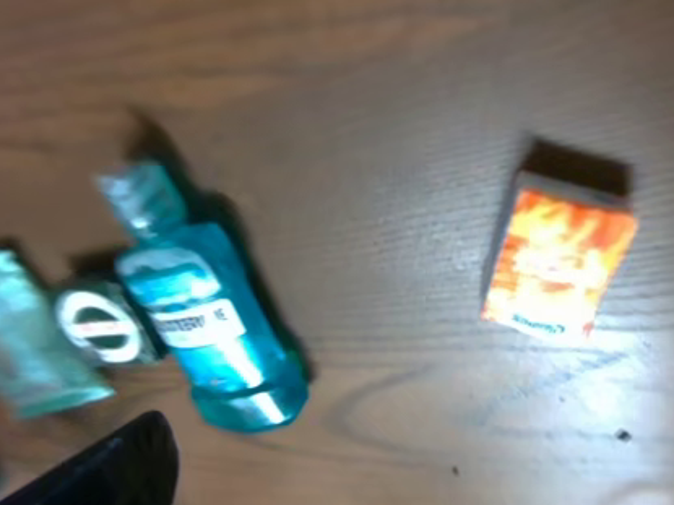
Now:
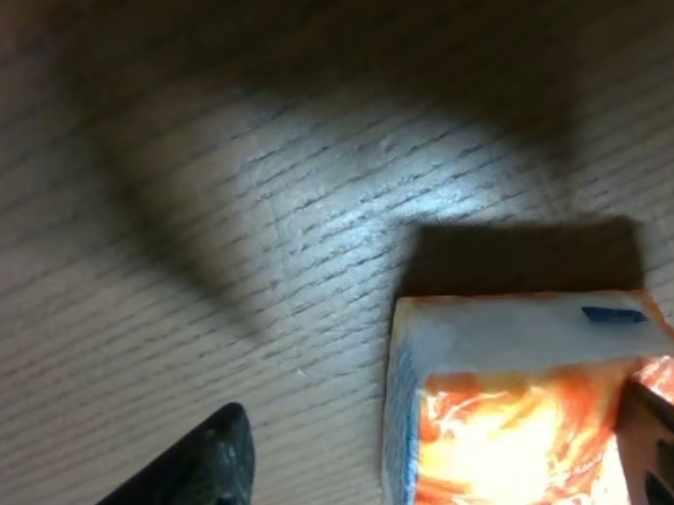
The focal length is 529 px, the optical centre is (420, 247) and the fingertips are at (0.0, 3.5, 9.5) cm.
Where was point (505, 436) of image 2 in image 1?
[544, 221]
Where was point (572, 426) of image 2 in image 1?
[574, 228]
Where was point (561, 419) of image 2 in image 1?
[569, 222]
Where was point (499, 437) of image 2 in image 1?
[542, 220]
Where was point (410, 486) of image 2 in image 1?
[504, 239]
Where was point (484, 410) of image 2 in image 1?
[539, 205]
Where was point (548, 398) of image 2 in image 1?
[565, 209]
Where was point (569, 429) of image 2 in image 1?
[572, 228]
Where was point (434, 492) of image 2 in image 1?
[510, 242]
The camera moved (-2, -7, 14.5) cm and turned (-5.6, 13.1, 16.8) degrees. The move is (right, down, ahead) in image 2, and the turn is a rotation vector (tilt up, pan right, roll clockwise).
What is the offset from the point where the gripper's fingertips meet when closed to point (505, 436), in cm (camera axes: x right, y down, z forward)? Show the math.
Match in image 1: (544, 221)
Lens distortion: small
With the camera's turn undone = (544, 221) rotated by (5.6, -13.1, -16.8) degrees = (403, 154)
Parallax in y = 154 - 436 = -282 px
Pixels from centre = 154 - 247 = -93 px
Depth = (focal length * move down - pixels from centre * move ahead) / parallax = (529 * (-7) - (-93) * 14.5) / (-282) = (-3703 - (-1348.5)) / (-282) = -2354.5 / (-282) = 8.3 cm
Right of the camera = (x - centre x) * depth / focal length = (505 - 420) * 8.3 / 529 = 1.3 cm
Down from the camera = (y - centre y) * depth / focal length = (436 - 247) * 8.3 / 529 = 3.0 cm
Offset = (right, down, depth) - fingertips = (1.3, 3.0, 8.3) - (0.0, 3.5, 9.5) = (1.3, -0.5, -1.2) cm
Between the fingers? yes
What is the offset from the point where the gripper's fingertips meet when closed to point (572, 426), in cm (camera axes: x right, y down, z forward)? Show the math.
Match in image 1: (574, 228)
Lens distortion: small
With the camera's turn undone = (574, 228) rotated by (5.6, -13.1, -16.8) degrees = (432, 153)
Parallax in y = 153 - 426 = -273 px
Pixels from centre = 153 - 247 = -94 px
Depth = (focal length * move down - pixels from centre * move ahead) / parallax = (529 * (-7) - (-94) * 14.5) / (-273) = (-3703 - (-1363)) / (-273) = -2340 / (-273) = 8.6 cm
Right of the camera = (x - centre x) * depth / focal length = (572 - 420) * 8.6 / 529 = 2.5 cm
Down from the camera = (y - centre y) * depth / focal length = (426 - 247) * 8.6 / 529 = 2.9 cm
Offset = (right, down, depth) - fingertips = (2.5, 2.9, 8.6) - (0.0, 3.5, 9.5) = (2.5, -0.6, -0.9) cm
Between the fingers? maybe
